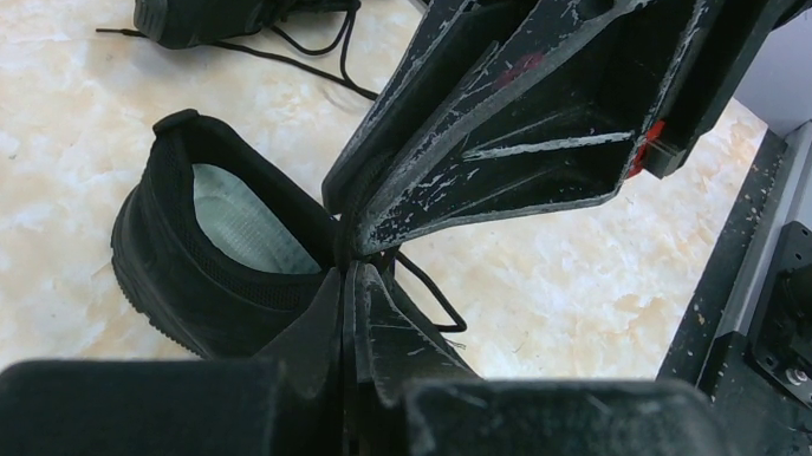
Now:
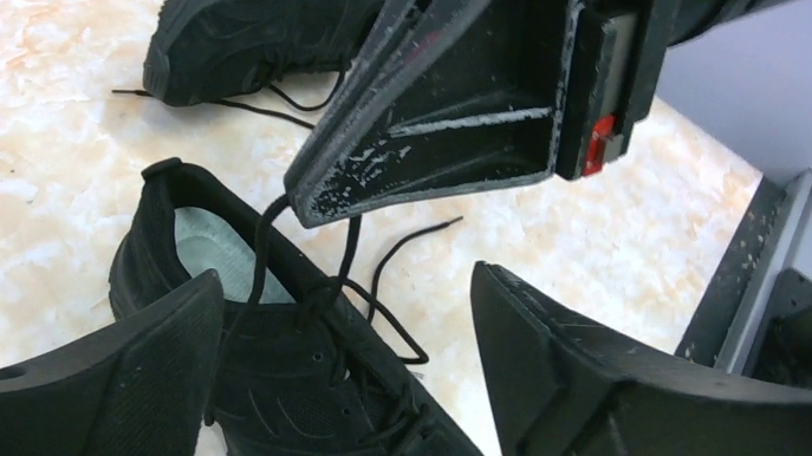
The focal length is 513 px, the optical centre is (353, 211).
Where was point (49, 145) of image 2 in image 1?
[28, 92]
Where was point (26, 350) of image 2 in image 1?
[24, 324]
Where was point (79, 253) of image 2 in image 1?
[74, 214]
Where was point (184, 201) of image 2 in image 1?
[198, 158]
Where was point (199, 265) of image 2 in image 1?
[214, 228]
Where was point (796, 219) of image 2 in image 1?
[799, 171]
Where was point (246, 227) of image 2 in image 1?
[267, 187]
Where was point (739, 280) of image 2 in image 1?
[743, 233]
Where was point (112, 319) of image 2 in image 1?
[117, 287]
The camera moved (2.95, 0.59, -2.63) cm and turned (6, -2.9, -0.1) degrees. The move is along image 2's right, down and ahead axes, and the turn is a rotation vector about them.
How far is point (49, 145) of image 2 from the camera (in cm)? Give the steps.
Same point in image 1: (28, 92)
Lens distortion: small
With the camera's turn undone = (28, 92) rotated by (-6, 2.9, 0.1) degrees = (69, 150)
Parallax in x = 69 − 49 = 20 px
Pixels from centre = 69 − 353 = -284 px
Depth = (focal length × move right − pixels from centre × move ahead) / parallax = (513 × 2.95 − (-284) × (-2.63)) / 20 = (1513.35 − 746.92) / 20 = 766.43 / 20 = 38.3 cm
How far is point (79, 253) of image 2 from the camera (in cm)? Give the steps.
Same point in image 1: (74, 214)
Lens distortion: small
With the camera's turn undone = (74, 214) rotated by (-6, 2.9, 0.1) degrees = (105, 267)
Parallax in x = 105 − 79 = 26 px
Pixels from centre = 105 − 353 = -248 px
Depth = (focal length × move right − pixels from centre × move ahead) / parallax = (513 × 2.95 − (-248) × (-2.63)) / 26 = (1513.35 − 652.24) / 26 = 861.11 / 26 = 33.1 cm
